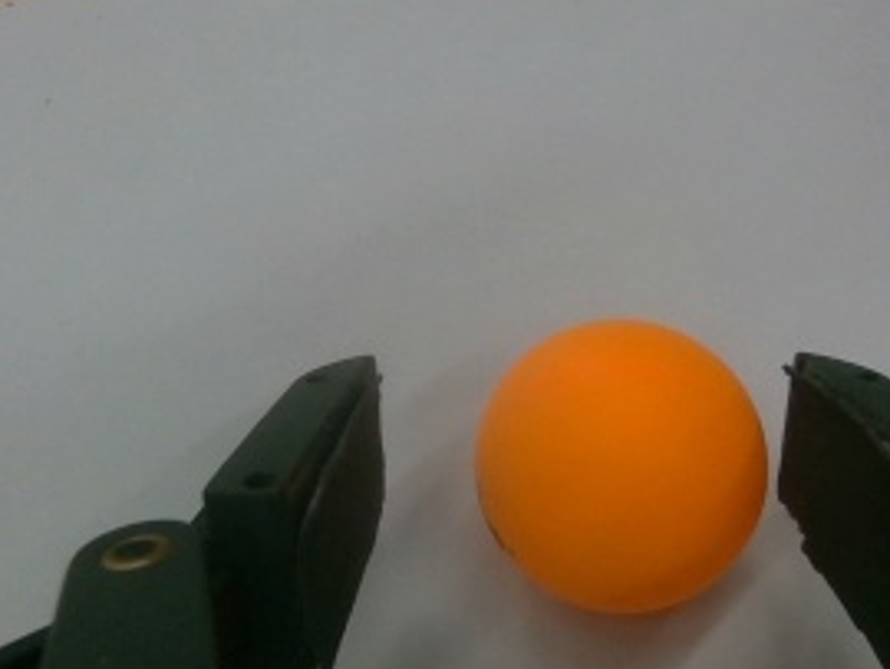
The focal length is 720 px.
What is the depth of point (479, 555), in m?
0.11
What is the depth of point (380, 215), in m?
0.15
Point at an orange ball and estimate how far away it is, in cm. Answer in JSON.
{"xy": [624, 446], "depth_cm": 8.5}
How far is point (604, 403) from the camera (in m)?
0.09
